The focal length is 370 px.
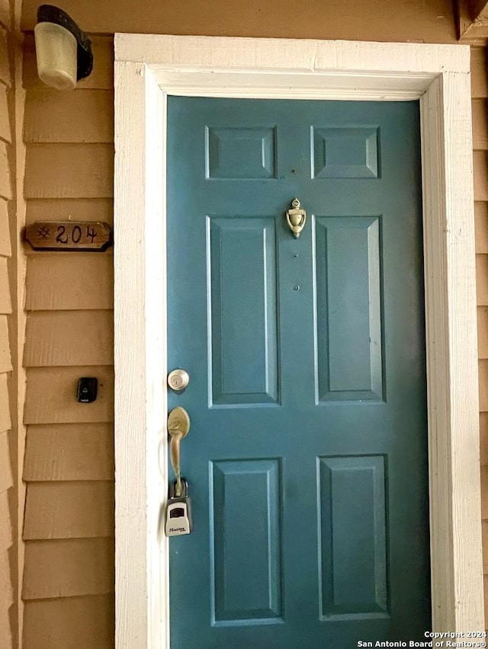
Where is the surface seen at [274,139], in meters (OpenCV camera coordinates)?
(0.10, -0.57, 1.16)

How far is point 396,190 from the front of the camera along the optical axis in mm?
1167

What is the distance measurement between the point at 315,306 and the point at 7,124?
38.9 inches

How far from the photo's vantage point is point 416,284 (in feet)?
3.83

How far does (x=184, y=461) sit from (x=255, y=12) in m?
1.32

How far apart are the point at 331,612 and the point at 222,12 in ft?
5.85

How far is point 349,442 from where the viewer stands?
3.76 ft

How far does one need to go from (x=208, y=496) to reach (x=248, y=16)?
4.59 feet

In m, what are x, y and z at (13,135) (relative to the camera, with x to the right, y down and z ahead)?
(-0.63, -0.52, 1.02)

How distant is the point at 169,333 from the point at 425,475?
901 millimetres

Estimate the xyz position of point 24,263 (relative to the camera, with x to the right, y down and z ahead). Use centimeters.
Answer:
(-61, -17, 104)

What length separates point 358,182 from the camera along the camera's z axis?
3.81ft

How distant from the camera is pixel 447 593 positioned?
1.07 metres

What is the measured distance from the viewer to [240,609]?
112 centimetres

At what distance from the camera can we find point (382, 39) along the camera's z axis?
1.08 m

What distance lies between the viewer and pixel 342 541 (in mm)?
1143

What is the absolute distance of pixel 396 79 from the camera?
1104mm

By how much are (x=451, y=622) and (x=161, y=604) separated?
83cm
